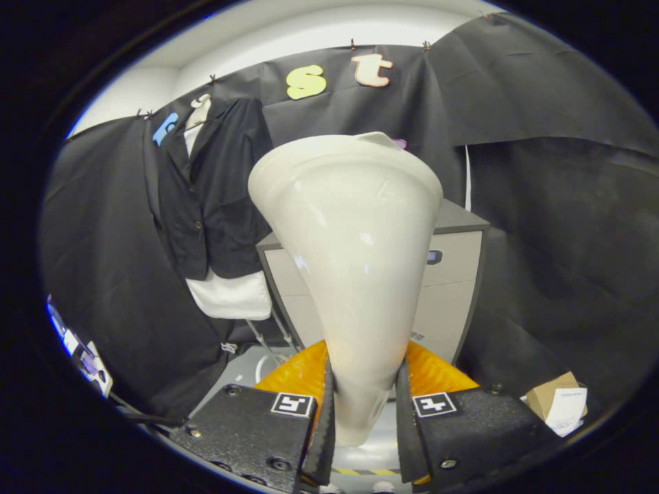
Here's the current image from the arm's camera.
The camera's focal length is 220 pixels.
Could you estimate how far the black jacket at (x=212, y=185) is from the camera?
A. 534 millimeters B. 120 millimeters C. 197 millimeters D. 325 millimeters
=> A. 534 millimeters
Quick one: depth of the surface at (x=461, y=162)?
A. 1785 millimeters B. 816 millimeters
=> B. 816 millimeters
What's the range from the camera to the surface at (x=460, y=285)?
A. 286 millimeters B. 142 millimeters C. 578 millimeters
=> C. 578 millimeters
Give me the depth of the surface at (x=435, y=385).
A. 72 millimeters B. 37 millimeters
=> A. 72 millimeters
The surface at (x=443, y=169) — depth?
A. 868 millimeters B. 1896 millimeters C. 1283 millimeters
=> A. 868 millimeters
